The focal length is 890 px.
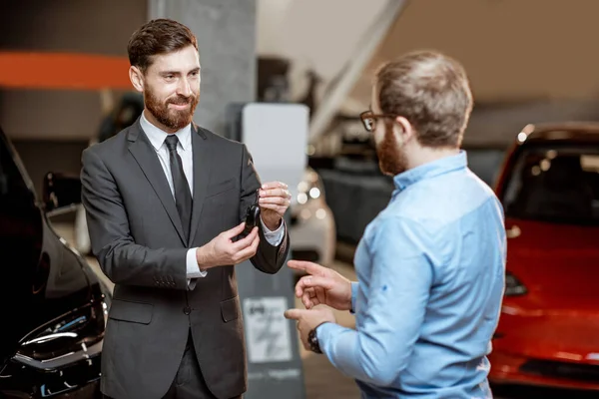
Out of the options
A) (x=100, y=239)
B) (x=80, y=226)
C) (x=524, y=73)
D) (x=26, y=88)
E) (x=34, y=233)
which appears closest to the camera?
(x=100, y=239)

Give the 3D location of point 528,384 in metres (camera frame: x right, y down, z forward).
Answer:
(1.10, 0.89, 4.29)

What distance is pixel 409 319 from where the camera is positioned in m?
1.83

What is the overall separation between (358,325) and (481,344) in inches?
11.2

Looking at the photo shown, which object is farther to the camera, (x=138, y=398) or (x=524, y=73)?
(x=524, y=73)

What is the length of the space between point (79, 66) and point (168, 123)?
10.5 meters

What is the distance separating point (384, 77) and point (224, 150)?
2.42ft

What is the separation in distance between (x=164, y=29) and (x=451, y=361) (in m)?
1.14

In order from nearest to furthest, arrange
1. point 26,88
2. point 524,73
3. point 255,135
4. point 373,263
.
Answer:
point 373,263
point 255,135
point 26,88
point 524,73

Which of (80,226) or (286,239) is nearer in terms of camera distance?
(286,239)

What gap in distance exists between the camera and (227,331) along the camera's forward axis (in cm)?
254

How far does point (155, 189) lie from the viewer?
240cm

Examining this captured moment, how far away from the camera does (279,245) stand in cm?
250

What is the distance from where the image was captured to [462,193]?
6.38 feet

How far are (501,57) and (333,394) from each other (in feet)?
54.5

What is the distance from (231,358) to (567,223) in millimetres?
3299

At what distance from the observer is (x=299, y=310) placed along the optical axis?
210 centimetres

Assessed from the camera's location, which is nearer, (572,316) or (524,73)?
(572,316)

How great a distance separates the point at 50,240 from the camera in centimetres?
351

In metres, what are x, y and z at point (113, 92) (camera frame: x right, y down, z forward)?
(-2.61, -1.51, 12.52)

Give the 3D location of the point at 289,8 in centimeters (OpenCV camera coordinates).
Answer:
(-15, -277, 1293)

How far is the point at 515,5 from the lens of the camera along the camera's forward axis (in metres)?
20.3

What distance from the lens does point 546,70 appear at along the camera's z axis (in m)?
21.0
